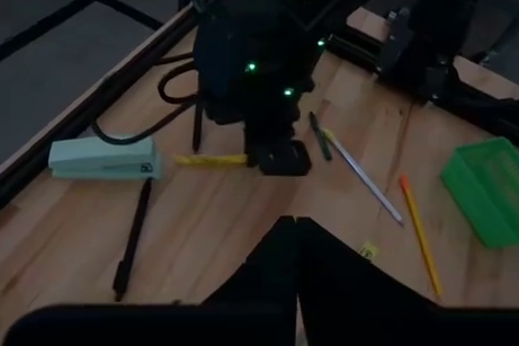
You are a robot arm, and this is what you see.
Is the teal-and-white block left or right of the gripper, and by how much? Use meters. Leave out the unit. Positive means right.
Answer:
-0.194
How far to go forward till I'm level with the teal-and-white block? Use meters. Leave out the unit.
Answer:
0.288
